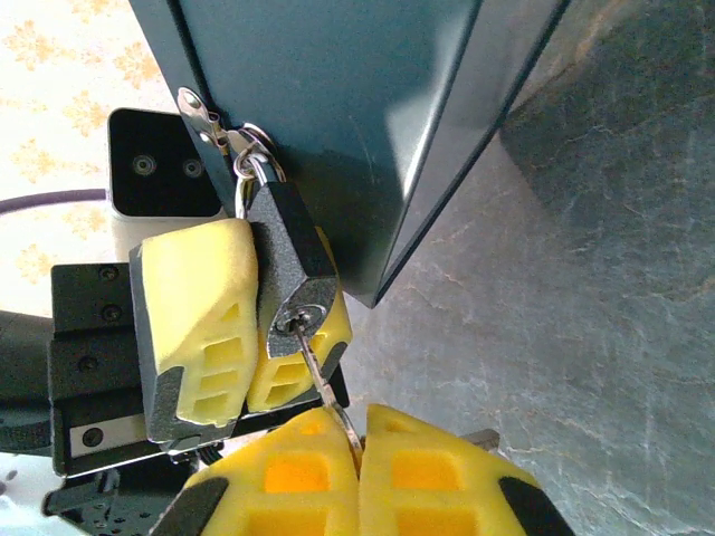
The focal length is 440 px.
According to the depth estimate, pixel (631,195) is 5.8 inches from the camera.
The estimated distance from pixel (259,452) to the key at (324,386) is 0.8 inches.
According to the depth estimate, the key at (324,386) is 3.5 inches from the camera.
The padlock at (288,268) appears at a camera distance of 3.4 inches.
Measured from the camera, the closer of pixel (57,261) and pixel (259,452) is pixel (259,452).
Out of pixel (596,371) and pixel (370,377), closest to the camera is pixel (596,371).
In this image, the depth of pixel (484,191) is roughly 9.4 inches.
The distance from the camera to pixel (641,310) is 5.5 inches.
